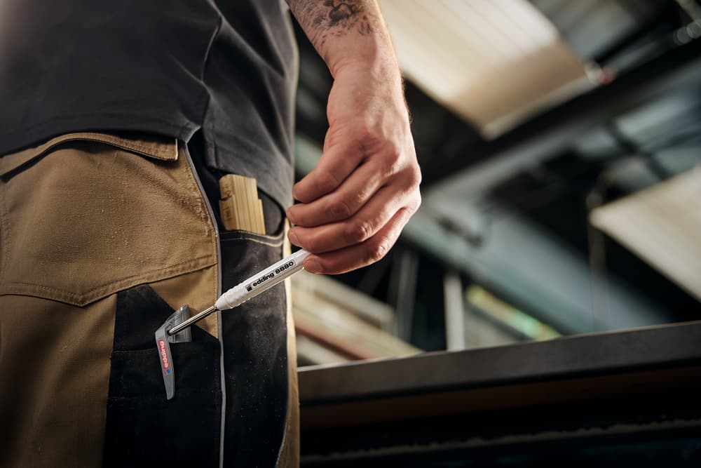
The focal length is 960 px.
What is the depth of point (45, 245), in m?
0.650
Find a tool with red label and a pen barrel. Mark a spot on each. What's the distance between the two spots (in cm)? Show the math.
Tool with red label: pixel (223, 302), depth ≈ 65.3 cm
Pen barrel: pixel (262, 281), depth ≈ 65.1 cm
Difference in the image plane ≈ 3.1 cm
Depth difference = 65.3 - 65.1 = 0.2 cm
Distance = sqrt(difference in the image plane^2 + depth difference^2) = sqrt(3.1^2 + 0.2^2) = 3.1 cm
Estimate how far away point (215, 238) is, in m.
0.679
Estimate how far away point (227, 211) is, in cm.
69.3
